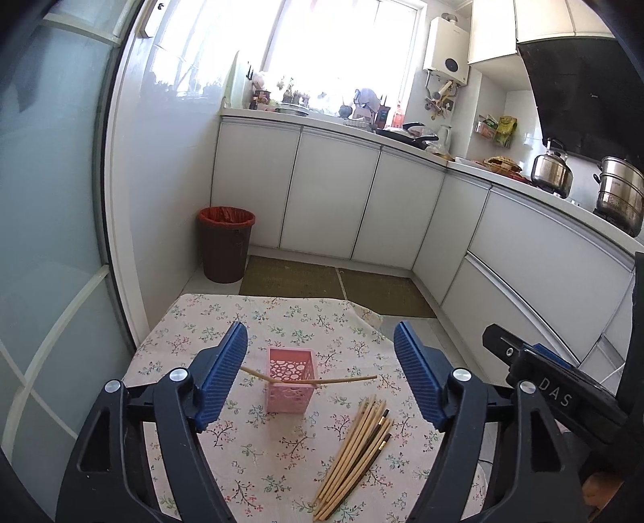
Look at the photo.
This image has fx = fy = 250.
(1) Which object, point (320, 204) or point (372, 372), has more distance to the camera? Tell me briefly.
Solution: When point (320, 204) and point (372, 372) are compared by camera distance, the farther is point (320, 204).
(2) What's the distance between point (220, 145) and point (141, 169)? (Unit: centimetres) Tell me briefly.
Solution: The 3D distance between point (220, 145) and point (141, 169) comes to 63cm.
(3) What distance separates point (330, 210) from the camera? (Unit: centimetres) Tell me briefly.
Solution: The depth of point (330, 210) is 124cm.
(4) Estimate depth: point (141, 169). (Unit: centimetres) Tell me briefly.
Solution: The distance from the camera to point (141, 169) is 48cm.
(5) Tell me which of point (220, 145) and point (391, 302) is more distant from the lens. Tell me briefly.
Solution: Comparing point (220, 145) with point (391, 302), the object at greater depth is point (391, 302).
(6) Roughly how far is point (330, 210) from point (372, 372) in the actual scene? (Unit: centimetres) Tell me briefly.
Solution: The distance separating point (330, 210) and point (372, 372) is roughly 91cm.
